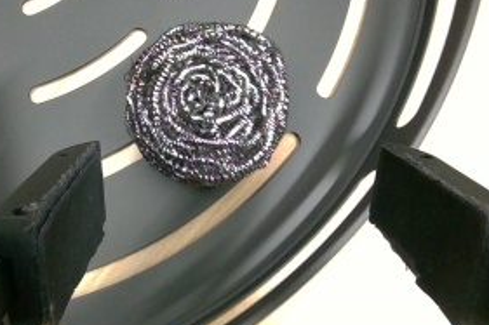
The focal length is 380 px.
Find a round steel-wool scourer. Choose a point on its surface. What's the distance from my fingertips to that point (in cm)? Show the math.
Where the fingertips would meet: at (237, 166), depth ≈ 11.4 cm
Round steel-wool scourer: at (209, 105), depth ≈ 12.1 cm
Ahead = object depth - fingertip depth = 12.1 - 11.4 = 0.7 cm
Right of the fingertips ≈ -0.8 cm
Down from the fingertips ≈ -1.9 cm
Distance = sqrt(ahead^2 + right^2 + down^2) = sqrt(0.7^2 + (-0.8)^2 + (-1.9)^2) = 2.2 cm
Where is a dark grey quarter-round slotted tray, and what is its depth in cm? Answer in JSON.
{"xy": [376, 37], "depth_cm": 17.3}
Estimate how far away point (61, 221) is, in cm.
7.3
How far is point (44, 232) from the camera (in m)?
0.07
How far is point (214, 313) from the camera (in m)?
0.15
